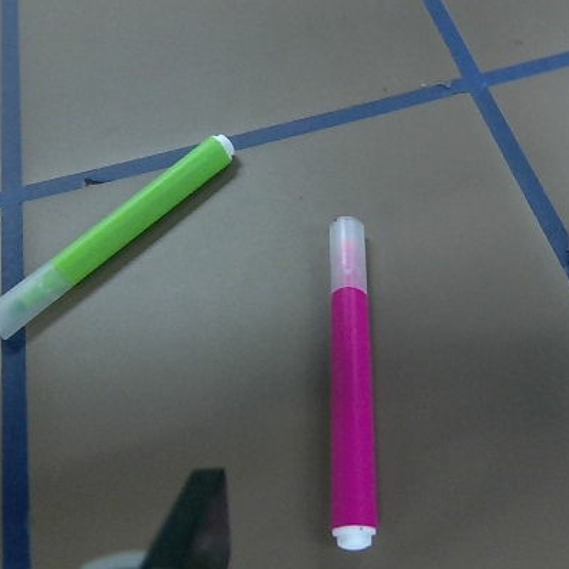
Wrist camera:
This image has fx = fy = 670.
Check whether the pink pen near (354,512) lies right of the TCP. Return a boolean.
false
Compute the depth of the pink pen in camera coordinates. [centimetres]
~22.9 cm
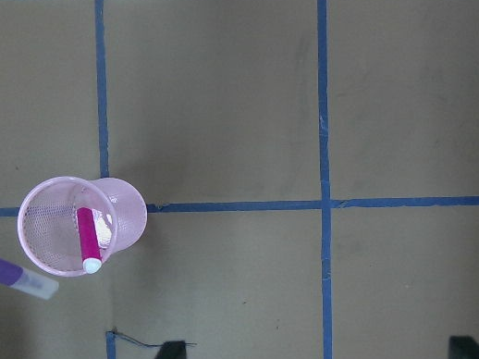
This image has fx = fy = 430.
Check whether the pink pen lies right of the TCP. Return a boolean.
false
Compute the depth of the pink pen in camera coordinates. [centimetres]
~40.1 cm
